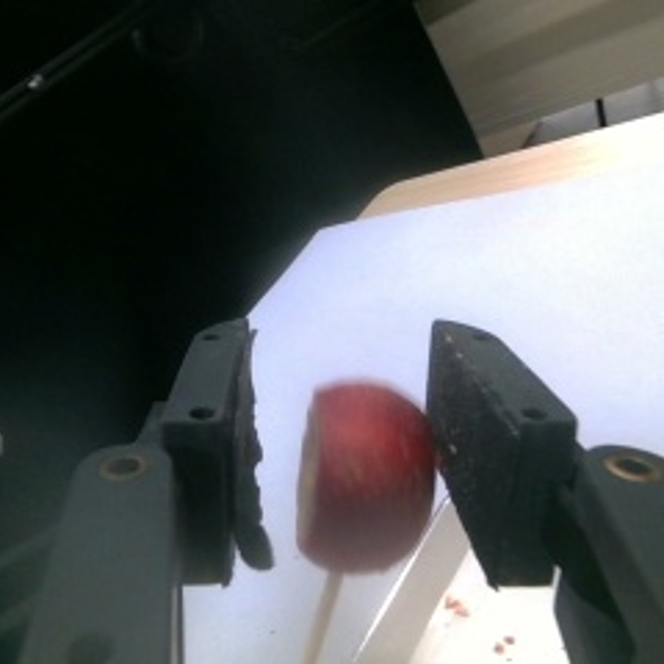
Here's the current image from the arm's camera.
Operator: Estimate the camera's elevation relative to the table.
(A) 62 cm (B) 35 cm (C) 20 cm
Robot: (C)
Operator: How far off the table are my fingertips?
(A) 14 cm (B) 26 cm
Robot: (A)
